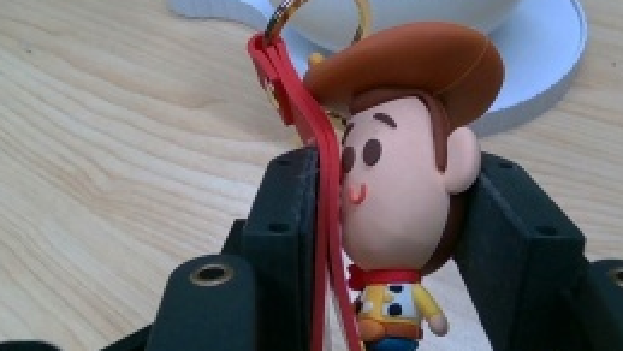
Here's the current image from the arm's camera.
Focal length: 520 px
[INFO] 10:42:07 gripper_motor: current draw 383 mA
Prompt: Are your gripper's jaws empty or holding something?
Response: They are holding a cowboy figure keychain with a red strap.

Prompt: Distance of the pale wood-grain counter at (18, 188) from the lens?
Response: 9.9 inches

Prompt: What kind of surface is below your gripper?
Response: It is a pale surface with a wood-grain pattern.

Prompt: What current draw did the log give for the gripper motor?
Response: 383 mA

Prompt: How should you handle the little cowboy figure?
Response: Grip it gently, without squeezing hard.

